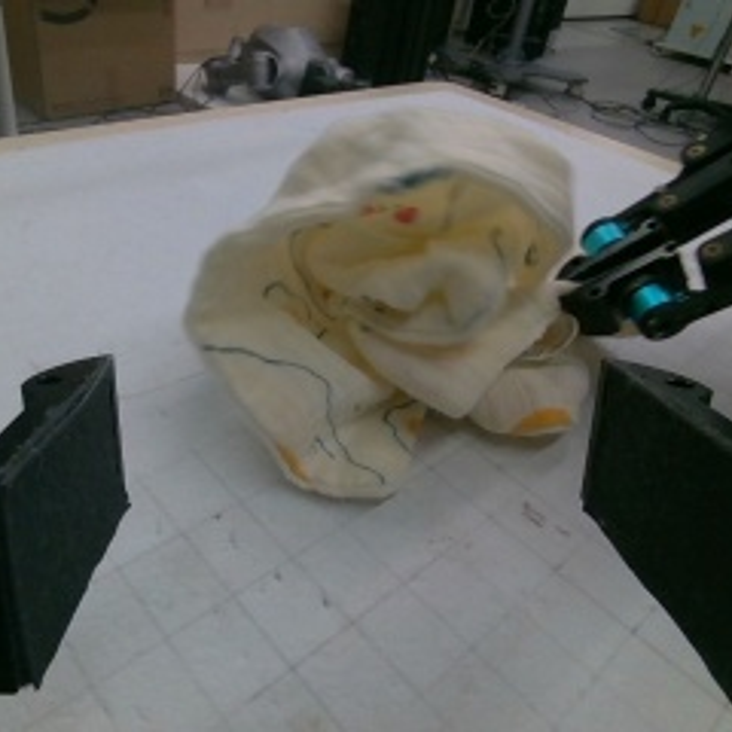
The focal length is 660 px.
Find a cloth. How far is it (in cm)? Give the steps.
Location: (391, 306)
Edges: (210, 365), (571, 234)
Span in pixels = √((571 − 210)² + (365 − 234)²) = 384 px
Real span ≈ 11.6 cm
Distance = focal length × real span / span in pixels = 660 × 11.6 / 384 = 19.9 cm
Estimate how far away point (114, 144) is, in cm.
40.7
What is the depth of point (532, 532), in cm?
19.8
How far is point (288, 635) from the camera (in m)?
0.163
